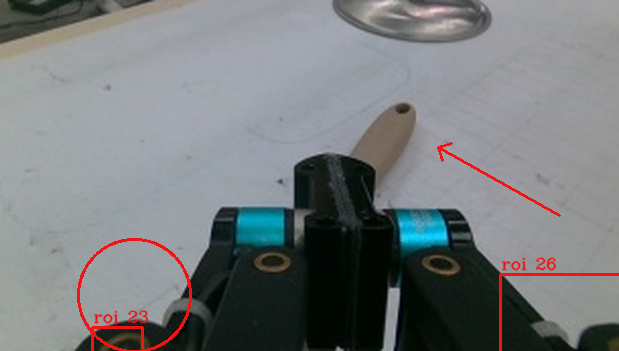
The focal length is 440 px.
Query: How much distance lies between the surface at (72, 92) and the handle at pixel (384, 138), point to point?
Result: 0.216 meters
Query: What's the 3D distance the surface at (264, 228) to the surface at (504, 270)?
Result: 0.166 meters
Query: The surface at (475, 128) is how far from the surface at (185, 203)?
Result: 0.187 meters
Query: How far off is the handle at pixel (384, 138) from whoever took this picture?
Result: 0.249 meters
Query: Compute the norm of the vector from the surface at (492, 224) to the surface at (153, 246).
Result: 0.168 meters
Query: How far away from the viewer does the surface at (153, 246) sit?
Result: 0.205 meters
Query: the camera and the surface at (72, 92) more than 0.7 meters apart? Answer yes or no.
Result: no
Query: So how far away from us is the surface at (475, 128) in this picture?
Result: 0.287 meters
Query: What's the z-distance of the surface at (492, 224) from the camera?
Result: 0.227 meters
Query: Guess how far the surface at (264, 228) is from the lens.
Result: 0.076 meters
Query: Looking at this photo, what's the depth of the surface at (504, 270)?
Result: 0.206 meters
